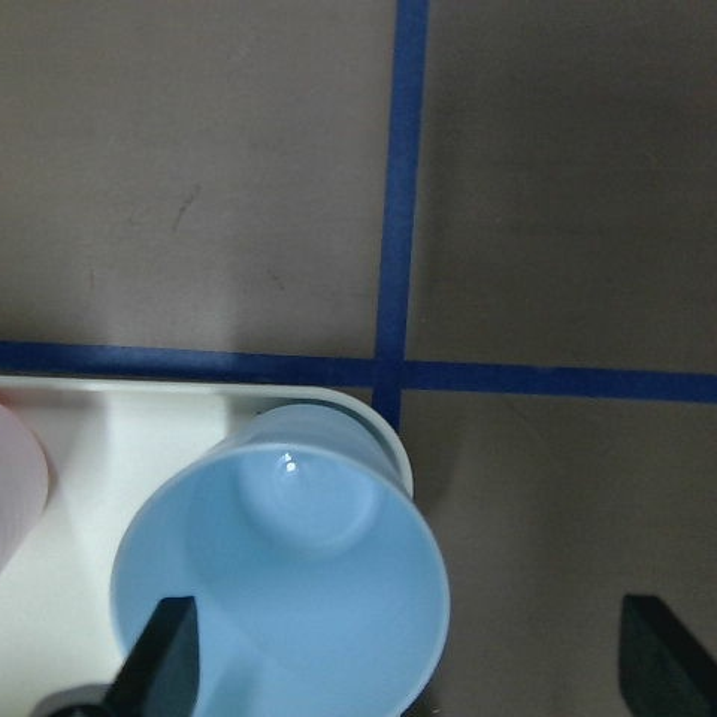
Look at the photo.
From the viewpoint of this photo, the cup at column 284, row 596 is twenty-two centimetres away.
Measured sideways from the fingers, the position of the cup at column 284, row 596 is four centimetres to the left.
